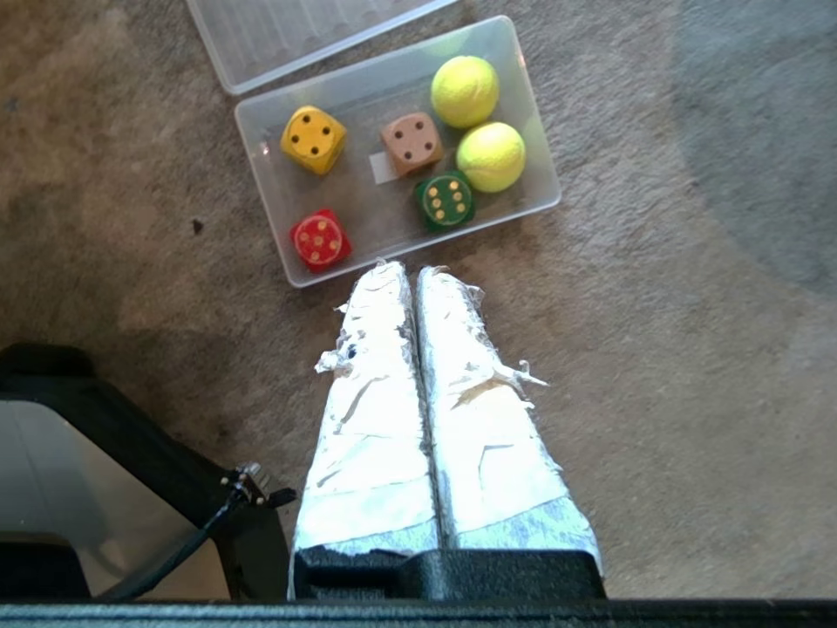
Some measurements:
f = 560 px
From where the picture was taken, the green die @ column 444, row 194 is about 54 cm away.
The yellow die @ column 312, row 140 measures 6 cm across.
The green die @ column 444, row 194 and the yellow die @ column 312, row 140 sit about 14 cm from each other.
The distance between the camera and the lid @ column 266, row 37 comes out to 58 cm.
The depth at the yellow die @ column 312, row 140 is 54 cm.
The physical width of the green die @ column 444, row 194 comes out to 5 cm.
